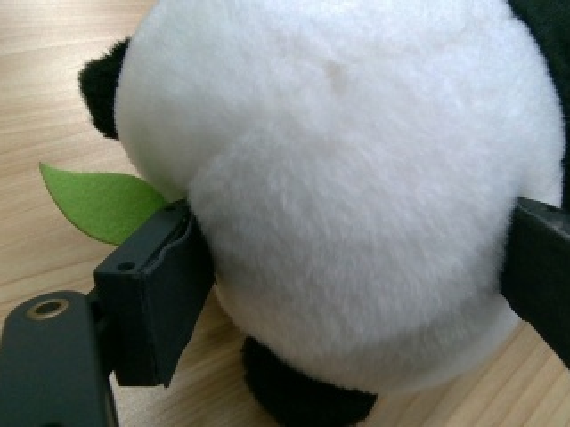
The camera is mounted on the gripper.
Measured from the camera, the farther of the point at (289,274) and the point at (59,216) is the point at (59,216).
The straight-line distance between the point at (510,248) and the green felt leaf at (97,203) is 6 inches.
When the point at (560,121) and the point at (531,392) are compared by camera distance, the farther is the point at (531,392).
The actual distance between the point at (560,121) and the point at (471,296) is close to 2 inches.
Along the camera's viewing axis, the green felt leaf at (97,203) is 6 inches out.
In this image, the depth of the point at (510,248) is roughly 3 inches.
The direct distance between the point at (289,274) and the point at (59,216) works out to 4 inches.
